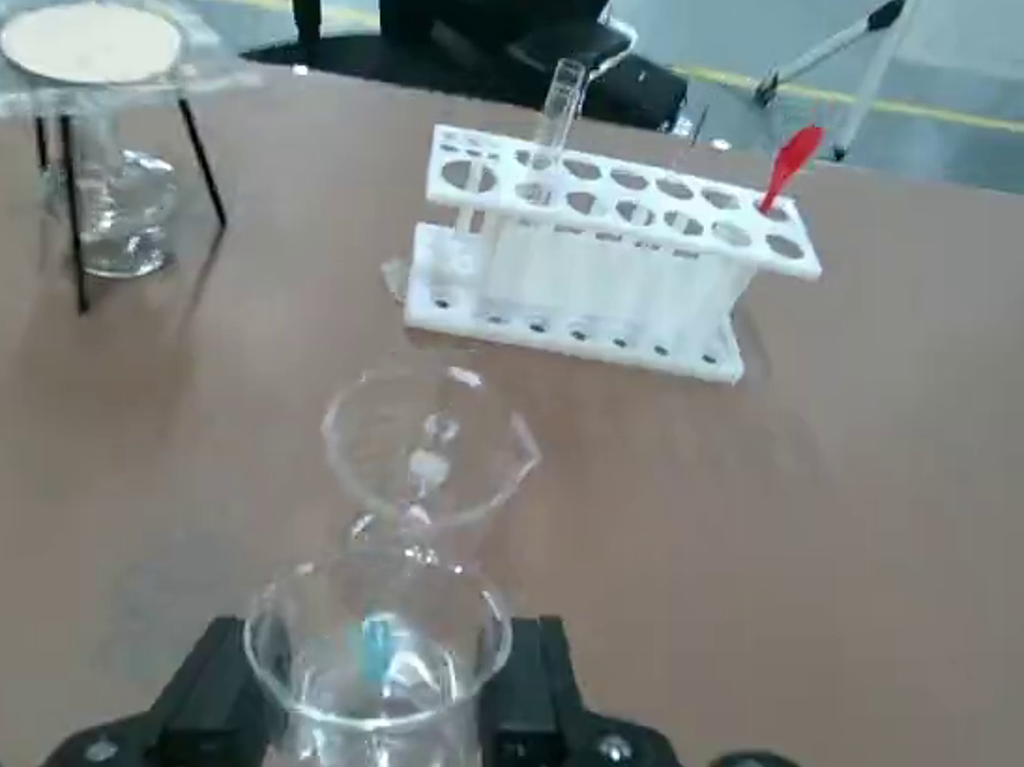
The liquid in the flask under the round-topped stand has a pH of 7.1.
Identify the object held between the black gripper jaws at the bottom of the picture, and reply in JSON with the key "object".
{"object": "clear beaker"}
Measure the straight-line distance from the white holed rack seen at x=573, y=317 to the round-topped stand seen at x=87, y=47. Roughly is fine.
Roughly 12 inches.
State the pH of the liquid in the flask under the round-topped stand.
The liquid in the flask has a pH of 7.1.
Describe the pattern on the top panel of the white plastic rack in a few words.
Rows of round holes
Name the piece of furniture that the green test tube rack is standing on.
The test tube rack is white, not green, and it is standing on a brown table.
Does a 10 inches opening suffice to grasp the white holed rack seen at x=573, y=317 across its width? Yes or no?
Yes.
